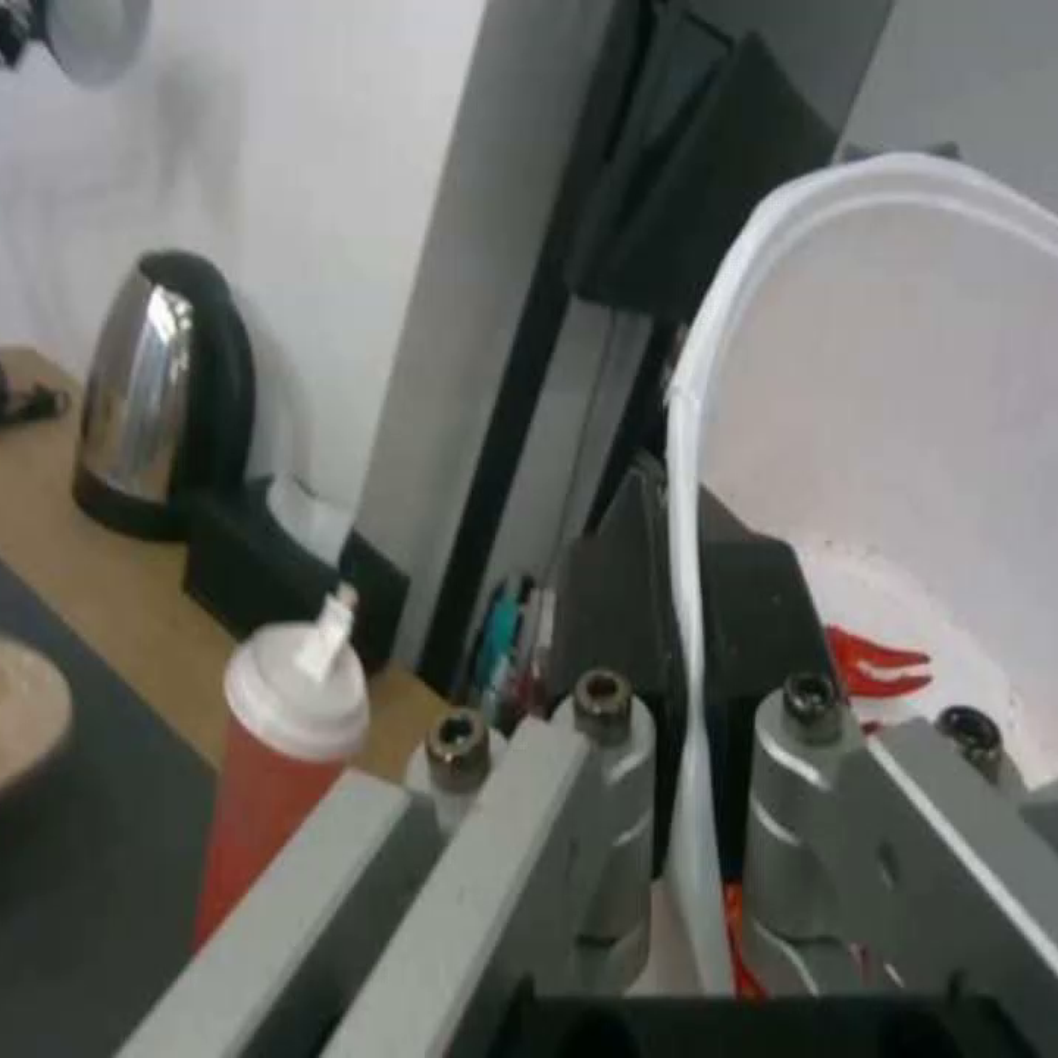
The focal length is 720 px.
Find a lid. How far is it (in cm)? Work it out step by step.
Pixel: (294, 681)
Edges: (225, 692), (363, 671)
Span in pixels = √((363 - 225)² + (692 - 671)²) = 140 px
Real span ≈ 8.4 cm
Depth = focal length × real span / span in pixels = 720 × 8.4 / 140 = 43.2 cm
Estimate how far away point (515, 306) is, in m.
0.949
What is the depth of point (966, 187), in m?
0.165
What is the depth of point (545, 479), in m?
1.191
